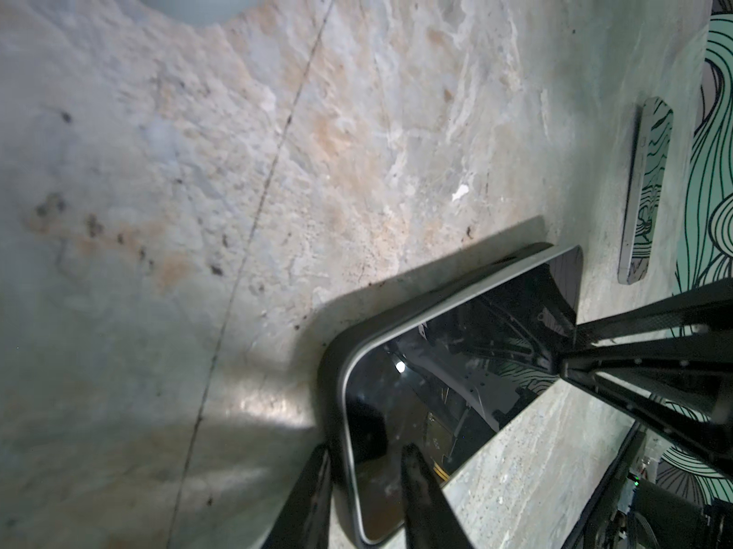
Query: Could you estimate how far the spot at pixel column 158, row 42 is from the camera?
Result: Approximately 6.1 cm
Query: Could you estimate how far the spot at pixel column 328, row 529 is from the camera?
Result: Approximately 8.5 cm
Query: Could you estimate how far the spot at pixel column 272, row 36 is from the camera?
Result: Approximately 7.4 cm
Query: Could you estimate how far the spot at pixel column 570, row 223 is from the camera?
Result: Approximately 19.7 cm
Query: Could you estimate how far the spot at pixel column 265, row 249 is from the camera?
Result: Approximately 7.8 cm
